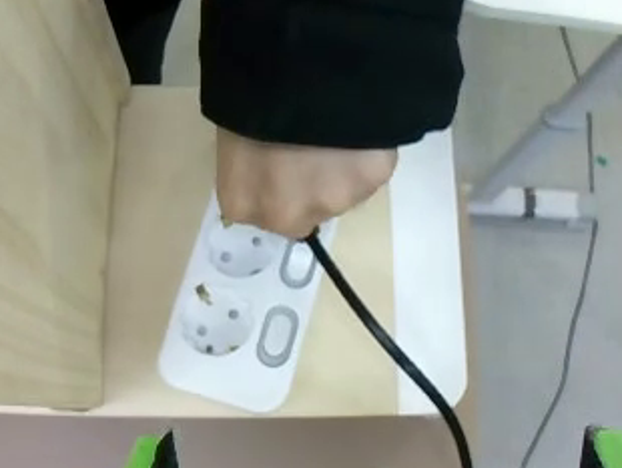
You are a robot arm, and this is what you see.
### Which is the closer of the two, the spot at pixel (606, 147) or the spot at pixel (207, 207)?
The spot at pixel (207, 207) is nearer the lens.

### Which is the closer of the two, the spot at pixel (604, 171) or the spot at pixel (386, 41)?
The spot at pixel (386, 41) is nearer the lens.

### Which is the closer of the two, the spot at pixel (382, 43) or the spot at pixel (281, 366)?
The spot at pixel (382, 43) is nearer the lens.

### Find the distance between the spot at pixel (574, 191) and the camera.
Depth: 144.0 centimeters.

